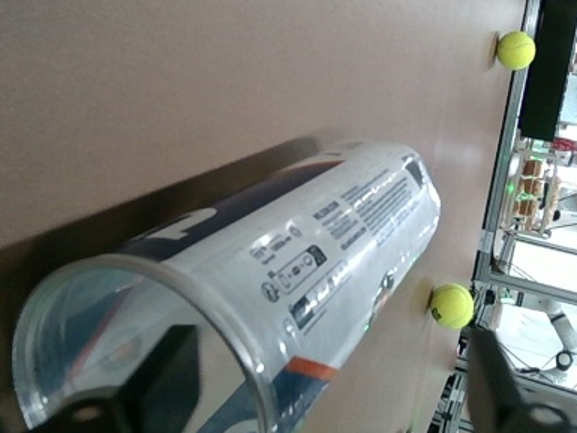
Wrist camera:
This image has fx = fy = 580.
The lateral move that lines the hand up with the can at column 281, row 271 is 1.5 centimetres to the left.
